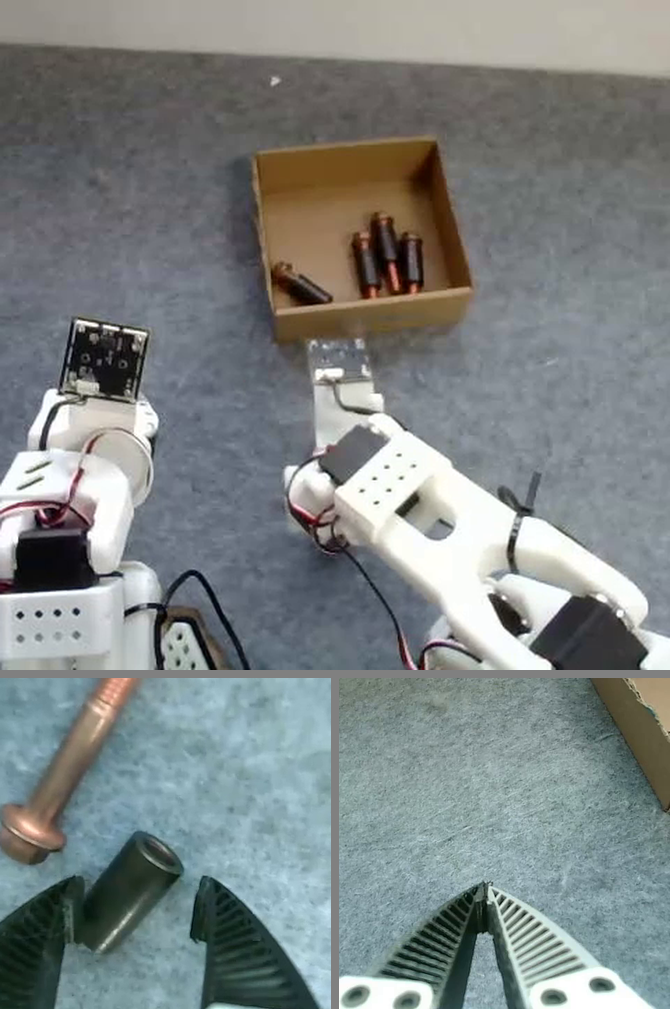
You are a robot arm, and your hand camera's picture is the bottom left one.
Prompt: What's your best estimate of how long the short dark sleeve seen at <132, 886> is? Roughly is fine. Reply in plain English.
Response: 0.04 meters or so.

